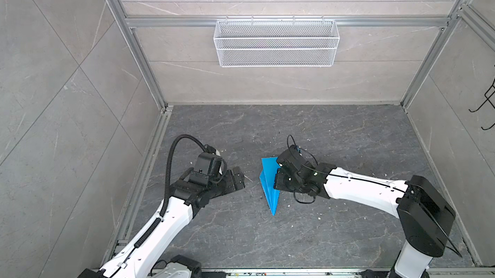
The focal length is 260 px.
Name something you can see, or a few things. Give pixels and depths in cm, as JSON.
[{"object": "black wire hook rack", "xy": [494, 114], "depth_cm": 77.3}, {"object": "aluminium frame rail", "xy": [118, 242], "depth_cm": 85.3}]
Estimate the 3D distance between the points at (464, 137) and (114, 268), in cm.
107.5
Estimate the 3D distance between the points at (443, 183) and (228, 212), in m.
0.85
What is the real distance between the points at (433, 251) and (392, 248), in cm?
39.7
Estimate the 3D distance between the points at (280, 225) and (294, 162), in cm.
31.3
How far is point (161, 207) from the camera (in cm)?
52.8
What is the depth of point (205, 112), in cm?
120.5
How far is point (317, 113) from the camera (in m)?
1.21
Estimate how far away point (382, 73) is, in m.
1.14
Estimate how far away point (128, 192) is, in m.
1.00
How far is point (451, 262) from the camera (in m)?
0.80
